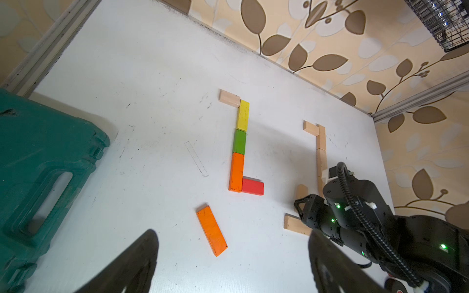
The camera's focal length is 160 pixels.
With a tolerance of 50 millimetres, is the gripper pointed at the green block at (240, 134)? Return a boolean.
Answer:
false
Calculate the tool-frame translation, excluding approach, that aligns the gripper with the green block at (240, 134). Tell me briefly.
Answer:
Move 1.8 centimetres right and 8.3 centimetres down.
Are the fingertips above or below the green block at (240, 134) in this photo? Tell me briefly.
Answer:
In the photo, the fingertips are below the green block at (240, 134).
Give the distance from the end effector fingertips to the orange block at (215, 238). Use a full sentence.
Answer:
The separation between the fingertips and the orange block at (215, 238) measures 27.6 centimetres.
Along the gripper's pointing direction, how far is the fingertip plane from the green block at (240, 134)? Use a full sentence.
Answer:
The remaining forward travel before the fingers are even with the green block at (240, 134) is 33.8 centimetres.
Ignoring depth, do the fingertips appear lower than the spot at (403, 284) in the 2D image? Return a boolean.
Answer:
False.
